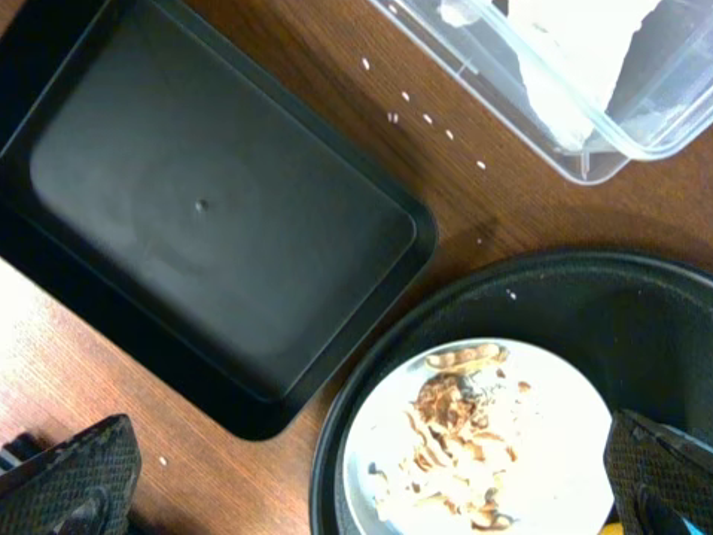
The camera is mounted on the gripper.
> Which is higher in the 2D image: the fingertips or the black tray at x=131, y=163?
the black tray at x=131, y=163
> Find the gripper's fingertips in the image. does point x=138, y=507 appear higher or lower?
lower
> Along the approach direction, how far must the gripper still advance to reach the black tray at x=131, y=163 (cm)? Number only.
25
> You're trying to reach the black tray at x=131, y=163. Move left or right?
left
